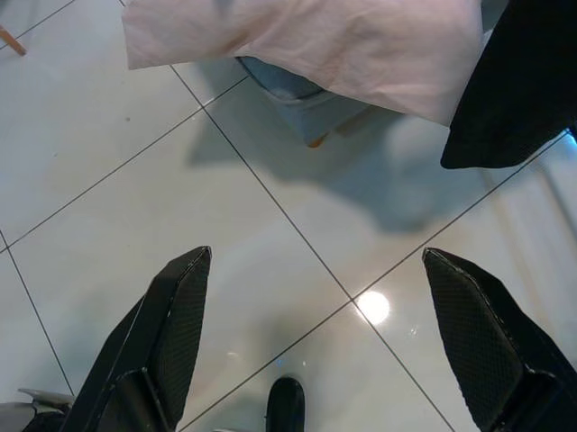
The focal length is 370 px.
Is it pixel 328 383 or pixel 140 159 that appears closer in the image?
pixel 328 383

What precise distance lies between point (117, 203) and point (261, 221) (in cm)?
35.5

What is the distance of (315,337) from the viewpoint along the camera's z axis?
0.72 meters

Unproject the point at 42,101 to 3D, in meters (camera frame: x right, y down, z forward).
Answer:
(-0.655, -0.296, 0.971)

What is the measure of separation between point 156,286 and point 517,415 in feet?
0.26

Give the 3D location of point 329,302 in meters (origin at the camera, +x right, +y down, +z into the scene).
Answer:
(0.083, 0.183, 0.732)

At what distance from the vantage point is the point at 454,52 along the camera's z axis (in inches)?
13.28

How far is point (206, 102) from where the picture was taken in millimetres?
912

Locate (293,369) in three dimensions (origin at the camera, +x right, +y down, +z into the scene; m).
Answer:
(0.010, 0.307, 0.708)

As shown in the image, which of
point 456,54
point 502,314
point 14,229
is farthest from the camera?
point 14,229

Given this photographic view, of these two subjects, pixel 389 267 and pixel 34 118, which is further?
pixel 34 118

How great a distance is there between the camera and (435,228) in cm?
74.5

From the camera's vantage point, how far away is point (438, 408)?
65.5 cm

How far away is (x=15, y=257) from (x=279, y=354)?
26.58 inches

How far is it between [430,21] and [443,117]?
0.10 metres

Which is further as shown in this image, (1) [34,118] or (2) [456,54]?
(1) [34,118]

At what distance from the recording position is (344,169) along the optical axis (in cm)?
82.3

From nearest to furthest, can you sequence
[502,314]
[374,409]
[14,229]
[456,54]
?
[502,314]
[456,54]
[374,409]
[14,229]

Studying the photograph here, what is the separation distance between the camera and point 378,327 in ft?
2.31

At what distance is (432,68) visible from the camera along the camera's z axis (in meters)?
0.35

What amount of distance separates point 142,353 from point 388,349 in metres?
0.70

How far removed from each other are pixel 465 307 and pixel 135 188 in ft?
2.91

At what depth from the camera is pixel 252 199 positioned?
827 mm
